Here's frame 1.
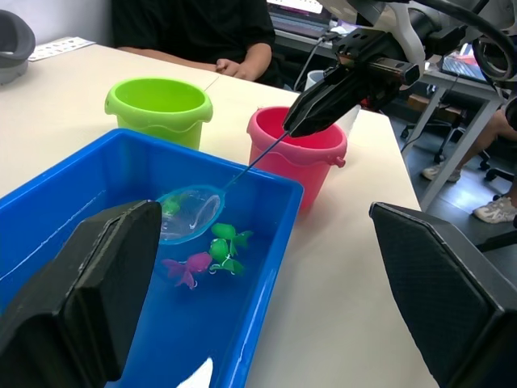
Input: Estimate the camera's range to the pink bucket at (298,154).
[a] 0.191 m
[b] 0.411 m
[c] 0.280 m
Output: [c]
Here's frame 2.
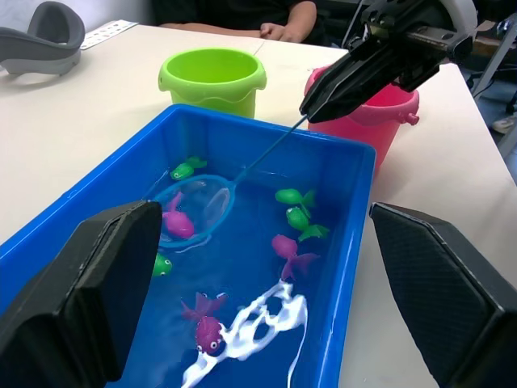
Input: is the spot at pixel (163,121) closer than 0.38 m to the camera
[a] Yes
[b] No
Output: [a]
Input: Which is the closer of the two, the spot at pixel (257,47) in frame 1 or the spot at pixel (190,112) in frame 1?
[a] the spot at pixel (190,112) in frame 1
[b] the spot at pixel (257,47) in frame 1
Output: [a]
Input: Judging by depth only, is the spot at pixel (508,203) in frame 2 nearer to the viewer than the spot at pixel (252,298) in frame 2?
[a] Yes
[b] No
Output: [b]
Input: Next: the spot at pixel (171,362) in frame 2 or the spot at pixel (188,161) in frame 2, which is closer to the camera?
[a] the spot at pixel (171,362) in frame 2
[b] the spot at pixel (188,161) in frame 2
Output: [a]
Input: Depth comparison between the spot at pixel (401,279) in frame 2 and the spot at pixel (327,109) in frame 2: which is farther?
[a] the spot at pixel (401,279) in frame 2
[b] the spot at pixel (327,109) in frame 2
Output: [b]
